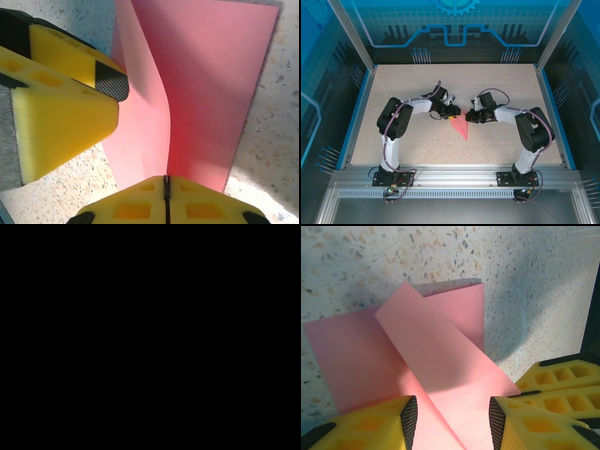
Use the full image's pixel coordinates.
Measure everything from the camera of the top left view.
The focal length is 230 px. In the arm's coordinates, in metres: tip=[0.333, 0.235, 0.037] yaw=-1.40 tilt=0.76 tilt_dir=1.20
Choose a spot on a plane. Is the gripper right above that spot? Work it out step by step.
Plane: at (209, 79)
Spot straight below the gripper: (202, 168)
Gap right in the picture ~ 0.005 m
Gap up in the picture ~ 0.045 m
Picture right, in the arm's axes = (cos(yaw), sin(yaw)) = (cos(-1.40), sin(-1.40)) = (0.170, -0.985)
Picture up, in the arm's axes = (-sin(yaw), cos(yaw)) = (0.985, 0.170)
Move = gap right * picture right + gap up * picture up = 0.005 * (0.170, -0.985) + 0.045 * (0.985, 0.170) = (0.045, 0.003) m
New position = tip + move = (0.333, 0.235) + (0.045, 0.003) = (0.378, 0.238) m
Distance to move = sqrt(0.045**2 + 0.003**2) = 0.045 m
Lined up (within 0.02 m)? 0.045 >= 0.02, so no
